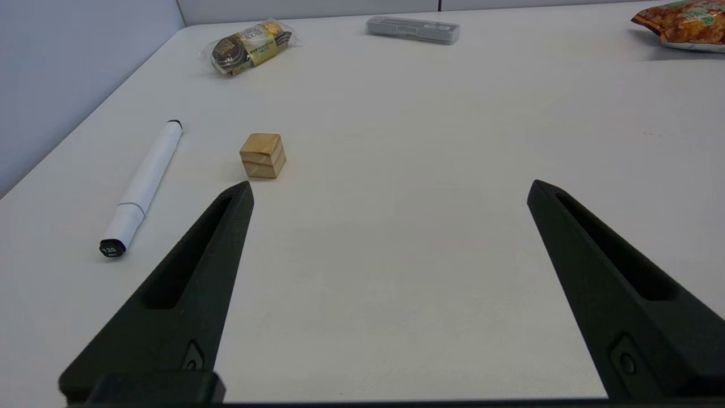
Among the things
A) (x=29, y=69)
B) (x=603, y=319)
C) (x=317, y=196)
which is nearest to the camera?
(x=603, y=319)

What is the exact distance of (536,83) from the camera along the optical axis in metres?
0.374

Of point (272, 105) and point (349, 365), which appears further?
point (272, 105)

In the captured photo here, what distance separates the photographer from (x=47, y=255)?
0.240 m

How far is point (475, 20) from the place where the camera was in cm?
52.9

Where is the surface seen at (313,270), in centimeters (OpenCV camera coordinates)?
(-3.2, 3.6, 21.7)

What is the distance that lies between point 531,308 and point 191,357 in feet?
0.559

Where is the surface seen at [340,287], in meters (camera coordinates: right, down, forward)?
(-0.016, 0.045, 0.207)

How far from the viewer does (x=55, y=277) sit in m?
0.226

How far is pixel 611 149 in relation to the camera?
0.286m

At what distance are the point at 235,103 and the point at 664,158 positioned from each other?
385mm

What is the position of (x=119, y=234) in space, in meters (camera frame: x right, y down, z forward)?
(-0.159, 0.017, 0.231)

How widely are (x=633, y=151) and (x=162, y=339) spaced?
0.333 metres

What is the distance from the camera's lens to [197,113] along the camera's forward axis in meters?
0.369

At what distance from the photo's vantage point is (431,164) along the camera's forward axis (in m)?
0.285

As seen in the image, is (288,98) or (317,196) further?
(288,98)

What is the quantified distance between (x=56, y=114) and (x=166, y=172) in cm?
16.0

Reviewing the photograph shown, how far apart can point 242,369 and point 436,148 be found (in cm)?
21.2

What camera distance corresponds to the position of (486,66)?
411mm

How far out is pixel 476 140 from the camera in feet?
0.999

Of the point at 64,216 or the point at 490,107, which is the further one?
the point at 490,107

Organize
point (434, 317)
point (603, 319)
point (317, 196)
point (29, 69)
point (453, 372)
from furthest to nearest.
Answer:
point (29, 69) > point (317, 196) > point (434, 317) > point (453, 372) > point (603, 319)

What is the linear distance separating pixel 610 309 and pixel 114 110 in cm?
46.2
